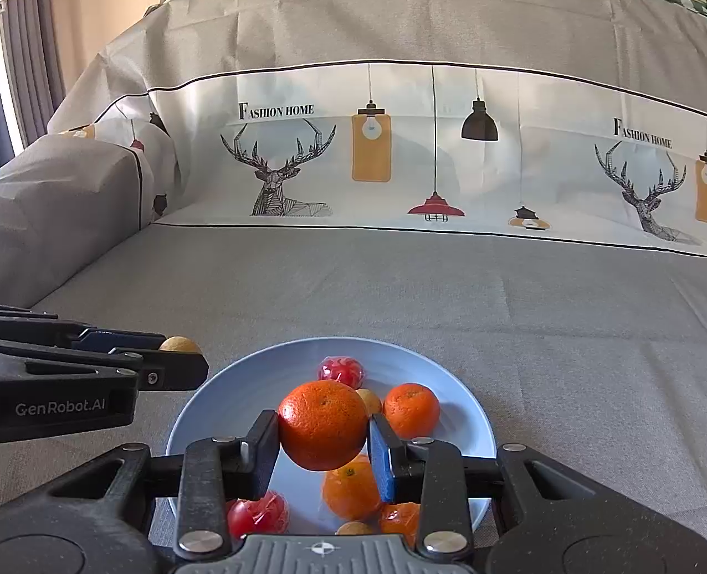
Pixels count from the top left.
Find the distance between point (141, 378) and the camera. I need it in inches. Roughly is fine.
About 6 inches from the camera.

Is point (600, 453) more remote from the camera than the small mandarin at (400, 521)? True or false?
True

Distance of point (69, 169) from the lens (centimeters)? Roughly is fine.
Approximately 44 centimeters.

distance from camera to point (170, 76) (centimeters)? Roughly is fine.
Looks like 61 centimeters.

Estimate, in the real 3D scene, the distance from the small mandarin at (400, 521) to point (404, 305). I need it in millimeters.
~239 millimeters

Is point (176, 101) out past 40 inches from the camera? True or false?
False

